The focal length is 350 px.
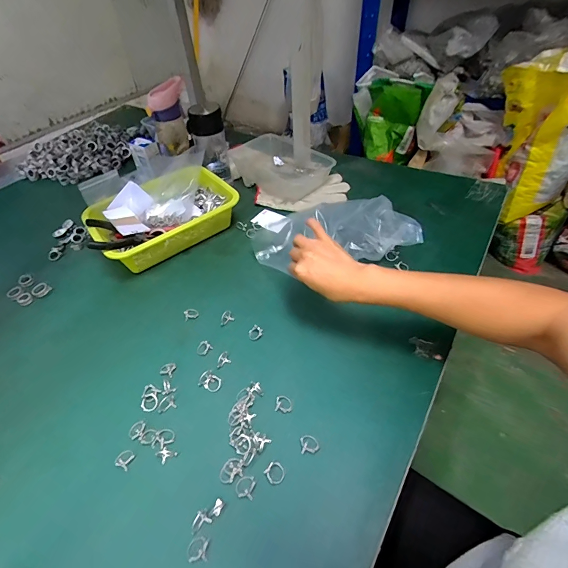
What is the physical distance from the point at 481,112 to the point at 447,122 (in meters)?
0.147

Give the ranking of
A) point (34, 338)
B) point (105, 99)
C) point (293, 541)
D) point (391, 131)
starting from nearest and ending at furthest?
1. point (293, 541)
2. point (34, 338)
3. point (391, 131)
4. point (105, 99)

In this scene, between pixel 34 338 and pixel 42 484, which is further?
pixel 34 338

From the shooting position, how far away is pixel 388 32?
1.704 meters

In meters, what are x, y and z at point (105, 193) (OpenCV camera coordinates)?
(-0.354, -0.178, 0.678)

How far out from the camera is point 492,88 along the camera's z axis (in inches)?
56.22

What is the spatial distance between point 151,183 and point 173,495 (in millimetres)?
575

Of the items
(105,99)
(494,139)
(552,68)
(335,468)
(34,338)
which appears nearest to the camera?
(335,468)

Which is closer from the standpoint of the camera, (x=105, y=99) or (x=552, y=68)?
(x=552, y=68)

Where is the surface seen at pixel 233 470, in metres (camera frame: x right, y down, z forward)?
(-0.058, 0.211, 0.399)

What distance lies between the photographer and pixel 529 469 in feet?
3.490

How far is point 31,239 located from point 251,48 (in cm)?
212.7

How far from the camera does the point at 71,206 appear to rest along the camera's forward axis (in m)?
0.799

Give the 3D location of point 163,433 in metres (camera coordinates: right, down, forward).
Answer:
(-0.152, 0.186, 0.435)

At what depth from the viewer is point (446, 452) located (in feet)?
3.534

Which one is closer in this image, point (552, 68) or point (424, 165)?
point (552, 68)

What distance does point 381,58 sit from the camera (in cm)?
172.9

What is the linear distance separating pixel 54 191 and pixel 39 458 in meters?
0.668

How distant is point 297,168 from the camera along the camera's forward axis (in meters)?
0.850

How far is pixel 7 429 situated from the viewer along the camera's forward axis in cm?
46.1

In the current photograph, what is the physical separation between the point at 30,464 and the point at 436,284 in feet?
1.748

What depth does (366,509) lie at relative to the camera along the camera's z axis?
36.8 centimetres

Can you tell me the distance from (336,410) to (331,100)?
221.9cm
